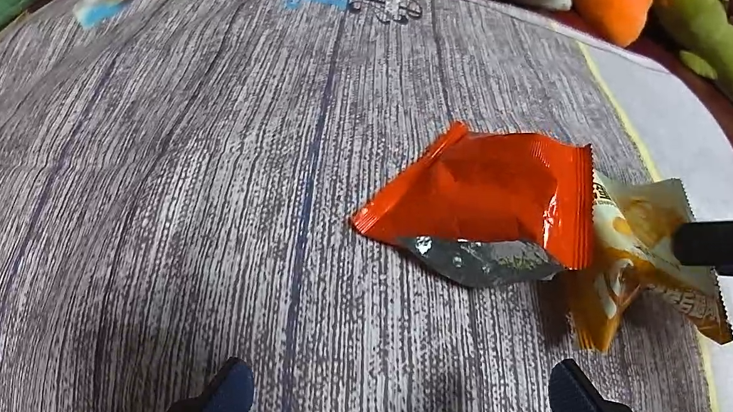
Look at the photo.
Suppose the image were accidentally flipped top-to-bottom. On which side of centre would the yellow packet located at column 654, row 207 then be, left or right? Right
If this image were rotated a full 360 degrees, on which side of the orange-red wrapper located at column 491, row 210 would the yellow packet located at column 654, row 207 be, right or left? Right
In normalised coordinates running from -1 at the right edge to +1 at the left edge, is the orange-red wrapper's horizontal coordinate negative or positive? Negative
